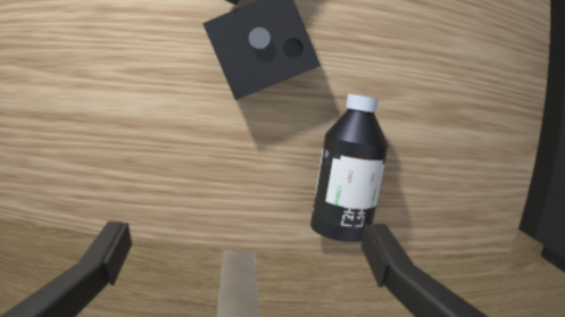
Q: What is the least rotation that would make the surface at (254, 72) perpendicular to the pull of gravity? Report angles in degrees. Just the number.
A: 0
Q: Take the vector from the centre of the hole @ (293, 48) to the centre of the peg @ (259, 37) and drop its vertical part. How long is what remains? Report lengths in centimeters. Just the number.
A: 3.3
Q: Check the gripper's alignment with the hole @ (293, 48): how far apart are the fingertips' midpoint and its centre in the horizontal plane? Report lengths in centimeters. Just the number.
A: 10.0
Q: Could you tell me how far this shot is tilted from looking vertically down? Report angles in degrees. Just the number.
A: 14
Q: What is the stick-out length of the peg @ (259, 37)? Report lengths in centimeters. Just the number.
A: 0.7
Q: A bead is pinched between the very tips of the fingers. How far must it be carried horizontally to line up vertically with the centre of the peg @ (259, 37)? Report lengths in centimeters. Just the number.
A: 9.9
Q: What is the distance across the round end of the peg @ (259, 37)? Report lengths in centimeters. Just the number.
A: 1.9
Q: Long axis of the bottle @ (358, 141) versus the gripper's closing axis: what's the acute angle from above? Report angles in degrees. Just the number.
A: 84
